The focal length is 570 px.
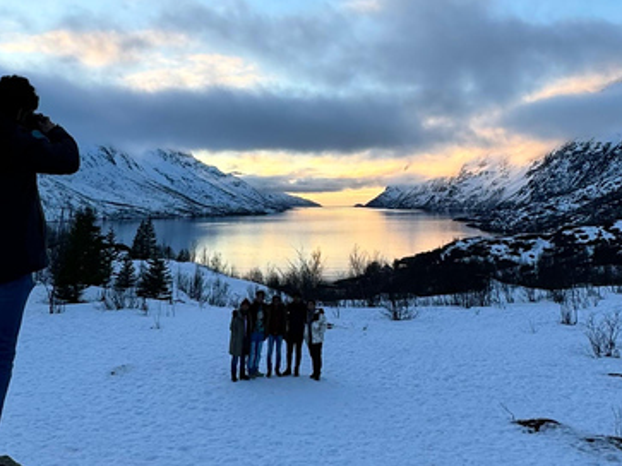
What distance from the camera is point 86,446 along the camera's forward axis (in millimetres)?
9858

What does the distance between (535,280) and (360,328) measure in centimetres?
3378

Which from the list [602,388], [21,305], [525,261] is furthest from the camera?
[525,261]

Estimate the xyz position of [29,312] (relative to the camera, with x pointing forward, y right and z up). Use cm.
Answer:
(2684, -1355, -385)

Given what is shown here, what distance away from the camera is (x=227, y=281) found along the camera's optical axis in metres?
44.0

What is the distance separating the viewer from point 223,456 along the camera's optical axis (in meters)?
9.60

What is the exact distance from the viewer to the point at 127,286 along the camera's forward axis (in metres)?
32.0

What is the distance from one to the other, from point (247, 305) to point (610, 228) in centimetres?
7509

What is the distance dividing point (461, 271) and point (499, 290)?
16.1 meters

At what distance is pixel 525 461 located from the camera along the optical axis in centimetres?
983

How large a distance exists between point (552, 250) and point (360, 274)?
23504mm

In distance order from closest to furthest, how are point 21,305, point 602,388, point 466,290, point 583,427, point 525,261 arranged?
1. point 21,305
2. point 583,427
3. point 602,388
4. point 466,290
5. point 525,261

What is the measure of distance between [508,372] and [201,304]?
20695 millimetres

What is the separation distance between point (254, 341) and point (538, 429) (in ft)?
23.8

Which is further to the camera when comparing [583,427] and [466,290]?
[466,290]

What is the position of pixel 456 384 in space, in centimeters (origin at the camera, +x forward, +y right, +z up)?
(1563, 389, -411)

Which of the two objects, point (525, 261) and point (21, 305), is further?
point (525, 261)

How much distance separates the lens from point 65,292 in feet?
96.7

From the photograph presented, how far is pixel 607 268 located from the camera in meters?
56.0

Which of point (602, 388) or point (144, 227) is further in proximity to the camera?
point (144, 227)

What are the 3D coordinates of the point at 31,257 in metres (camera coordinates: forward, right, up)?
(3.38, -1.70, -0.15)

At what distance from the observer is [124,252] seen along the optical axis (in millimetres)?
42571

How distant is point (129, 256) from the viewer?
36.6 meters
